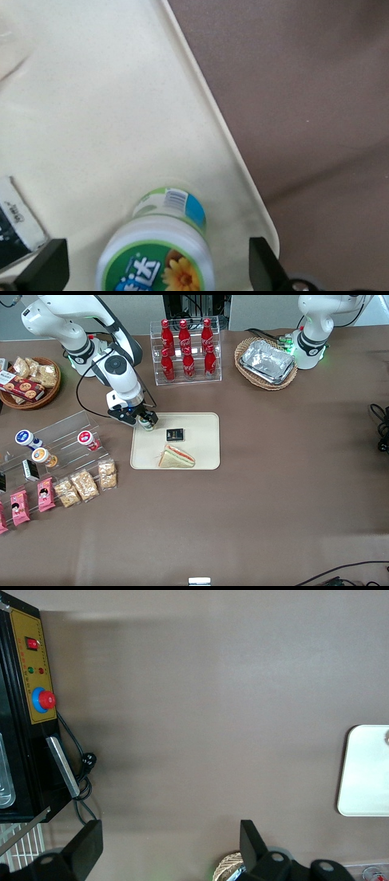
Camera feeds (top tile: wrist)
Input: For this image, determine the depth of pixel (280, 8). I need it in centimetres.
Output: About 20.1 centimetres.
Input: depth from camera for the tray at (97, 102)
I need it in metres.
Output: About 0.207 metres.
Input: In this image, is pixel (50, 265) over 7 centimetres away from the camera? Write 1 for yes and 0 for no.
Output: 1
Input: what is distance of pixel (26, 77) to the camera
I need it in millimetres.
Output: About 205 millimetres.
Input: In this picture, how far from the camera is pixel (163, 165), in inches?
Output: About 8.3 inches.
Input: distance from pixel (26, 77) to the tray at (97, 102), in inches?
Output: About 2.1 inches.
